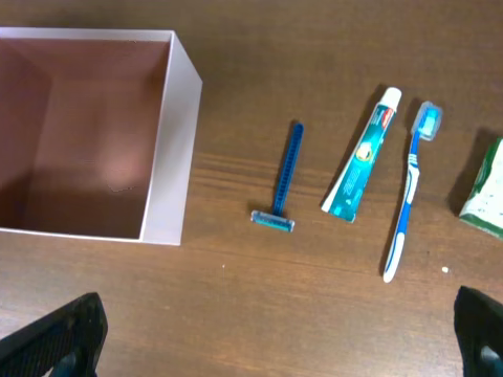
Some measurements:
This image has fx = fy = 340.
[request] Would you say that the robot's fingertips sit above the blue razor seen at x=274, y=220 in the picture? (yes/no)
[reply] No.
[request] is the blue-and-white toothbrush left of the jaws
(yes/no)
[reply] No.
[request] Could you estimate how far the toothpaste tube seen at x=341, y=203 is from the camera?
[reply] About 345 mm.
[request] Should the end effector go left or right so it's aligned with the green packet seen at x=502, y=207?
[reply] Right.
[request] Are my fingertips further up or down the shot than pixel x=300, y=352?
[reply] Up.
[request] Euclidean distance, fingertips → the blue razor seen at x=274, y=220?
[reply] About 248 mm.
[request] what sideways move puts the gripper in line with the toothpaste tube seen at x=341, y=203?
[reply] Right: 73 mm.
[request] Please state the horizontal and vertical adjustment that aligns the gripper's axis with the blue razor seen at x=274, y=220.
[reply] Right: 5 mm and down: 101 mm.
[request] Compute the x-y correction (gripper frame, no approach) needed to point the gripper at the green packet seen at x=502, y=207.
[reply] Right: 214 mm and down: 74 mm.
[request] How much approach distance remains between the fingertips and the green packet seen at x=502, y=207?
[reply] About 204 mm.
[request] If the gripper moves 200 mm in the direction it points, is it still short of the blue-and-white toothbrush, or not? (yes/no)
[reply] Yes.
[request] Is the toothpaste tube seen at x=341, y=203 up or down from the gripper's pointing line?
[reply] Down.
